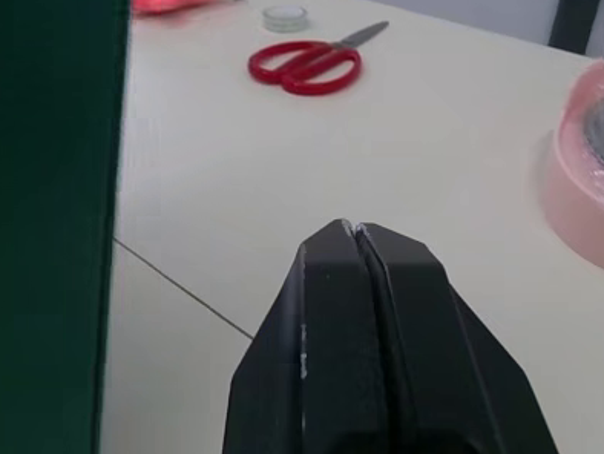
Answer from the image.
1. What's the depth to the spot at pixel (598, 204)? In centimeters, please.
28.2 centimeters
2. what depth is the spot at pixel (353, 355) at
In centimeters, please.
6.4 centimeters
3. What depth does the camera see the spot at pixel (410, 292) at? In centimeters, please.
7.1 centimeters
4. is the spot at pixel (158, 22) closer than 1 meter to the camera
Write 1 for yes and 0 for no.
1
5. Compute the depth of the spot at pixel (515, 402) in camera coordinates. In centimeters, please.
6.5 centimeters
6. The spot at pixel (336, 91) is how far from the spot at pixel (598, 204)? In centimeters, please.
21.0 centimeters
